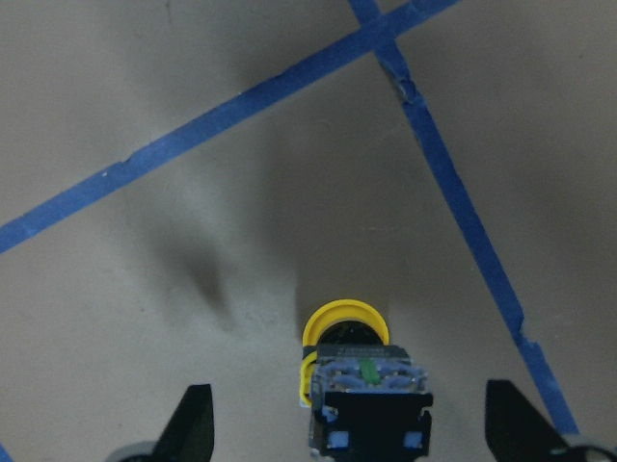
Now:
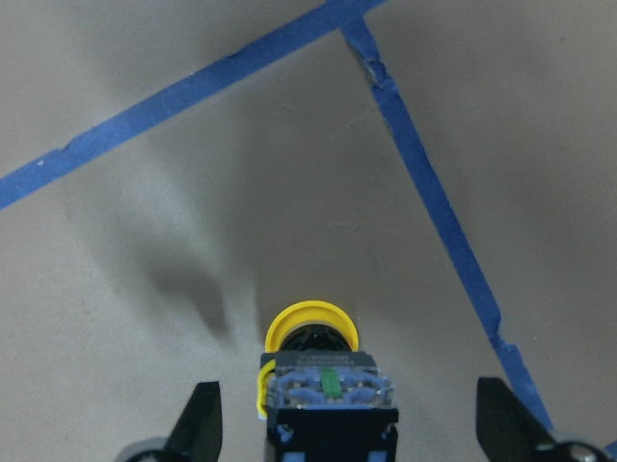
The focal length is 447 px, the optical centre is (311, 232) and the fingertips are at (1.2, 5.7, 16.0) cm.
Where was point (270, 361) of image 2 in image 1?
[312, 353]
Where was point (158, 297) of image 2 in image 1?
[206, 296]
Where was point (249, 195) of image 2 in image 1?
[289, 203]
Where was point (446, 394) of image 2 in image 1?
[472, 387]
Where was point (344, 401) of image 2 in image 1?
[383, 386]
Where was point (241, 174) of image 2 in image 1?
[283, 184]
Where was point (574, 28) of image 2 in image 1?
[590, 46]
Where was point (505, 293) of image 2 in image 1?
[528, 293]
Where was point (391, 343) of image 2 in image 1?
[421, 338]
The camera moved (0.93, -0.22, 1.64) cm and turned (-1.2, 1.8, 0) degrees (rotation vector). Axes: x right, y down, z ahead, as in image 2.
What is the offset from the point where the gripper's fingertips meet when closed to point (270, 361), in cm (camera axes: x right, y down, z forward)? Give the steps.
Same point in image 1: (312, 353)
Lens distortion: small
With the camera's turn undone = (312, 353) rotated by (1.2, -1.8, 0) degrees = (298, 343)
Disparity in x = 298 - 270 = 28 px
Pixels from centre = 298 - 311 = -13 px
Depth = (focal length * move right - pixels from centre * move ahead) / disparity = (447 * 0.93 - (-13) * 1.64) / 28 = (415.71 - (-21.32)) / 28 = 437.03 / 28 = 15.6 cm
Right of the camera = (x - centre x) * depth / focal length = (270 - 311) * 15.6 / 447 = -1.4 cm
Down from the camera = (y - centre y) * depth / focal length = (361 - 232) * 15.6 / 447 = 4.5 cm
Offset = (right, down, depth) - fingertips = (-1.4, 4.5, 15.6) - (1.2, 5.7, 16.0) = (-2.6, -1.2, -0.4) cm
Between the fingers? maybe
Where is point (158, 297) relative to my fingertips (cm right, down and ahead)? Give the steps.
Same point in image 1: (206, 296)
Lens distortion: small
With the camera's turn undone = (206, 296) rotated by (1.2, -1.8, 0) degrees = (191, 287)
Disparity in x = 191 - 158 = 33 px
Pixels from centre = 191 - 311 = -120 px
Depth = (focal length * move right - pixels from centre * move ahead) / disparity = (447 * 0.93 - (-120) * 1.64) / 33 = (415.71 - (-196.8)) / 33 = 612.51 / 33 = 18.6 cm
Right of the camera = (x - centre x) * depth / focal length = (158 - 311) * 18.6 / 447 = -6.4 cm
Down from the camera = (y - centre y) * depth / focal length = (297 - 232) * 18.6 / 447 = 2.7 cm
Offset = (right, down, depth) - fingertips = (-6.4, 2.7, 18.6) - (1.2, 5.7, 16.0) = (-7.6, -3.0, 2.6) cm
Between the fingers? no
